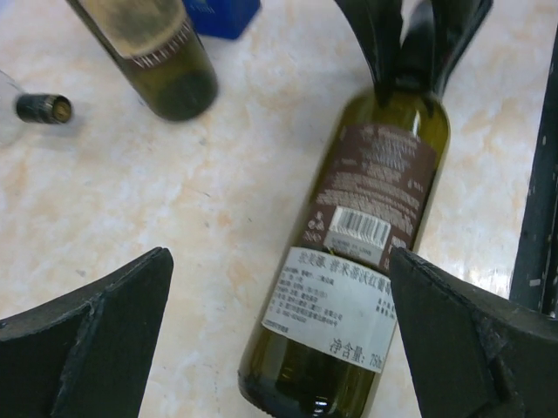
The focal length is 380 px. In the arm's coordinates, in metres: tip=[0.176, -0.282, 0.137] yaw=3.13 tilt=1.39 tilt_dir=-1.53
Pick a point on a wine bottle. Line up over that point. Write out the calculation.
Wine bottle: at (312, 361)
Where the gripper would land: (303, 292)
Offset right in the picture ≈ 0.002 m
Offset up in the picture ≈ -0.033 m
Picture right, in the arm's axes = (cos(yaw), sin(yaw)) = (cos(3.13), sin(3.13)) = (-1.000, 0.012)
Picture up, in the arm's axes = (-sin(yaw), cos(yaw)) = (-0.012, -1.000)
Move = offset right × picture right + offset up × picture up = 0.002 × (-1.000, 0.012) + (-0.033) × (-0.012, -1.000) = (-0.002, 0.033) m
Goal = tip + move = (0.176, -0.282) + (-0.002, 0.033) = (0.174, -0.249) m
Length of the move = √((-0.002)² + 0.033²) = 0.033 m
Lined up already (within 0.02 m)? 0.033 ≥ 0.02, so no
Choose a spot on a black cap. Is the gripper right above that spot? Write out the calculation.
Black cap: at (40, 108)
Where the gripper would land: (303, 292)
Offset right in the picture ≈ -0.251 m
Offset up in the picture ≈ 0.197 m
Picture right, in the arm's axes = (cos(yaw), sin(yaw)) = (cos(3.13), sin(3.13)) = (-1.000, 0.012)
Picture up, in the arm's axes = (-sin(yaw), cos(yaw)) = (-0.012, -1.000)
Move = offset right × picture right + offset up × picture up = -0.251 × (-1.000, 0.012) + 0.197 × (-0.012, -1.000) = (0.249, -0.200) m
Goal = tip + move = (0.176, -0.282) + (0.249, -0.200) = (0.425, -0.482) m
Length of the move = √(0.249² + (-0.200)²) = 0.319 m
Lined up (within 0.02 m)? 0.319 ≥ 0.02, so no
